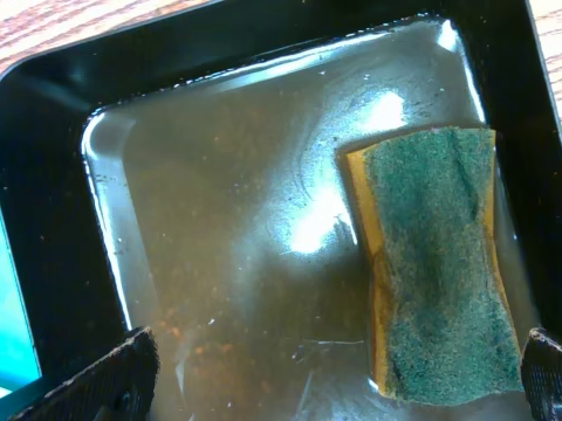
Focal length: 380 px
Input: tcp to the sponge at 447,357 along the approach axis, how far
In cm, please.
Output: 2.5cm.
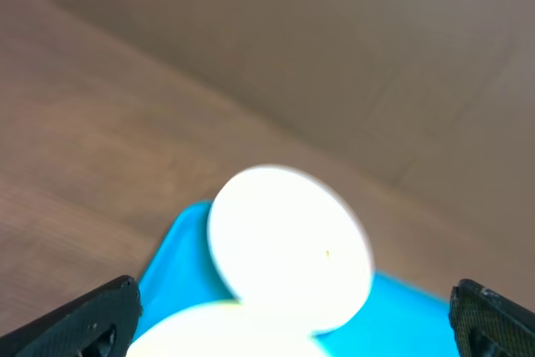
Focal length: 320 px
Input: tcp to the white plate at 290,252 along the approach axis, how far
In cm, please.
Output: 20.5cm.
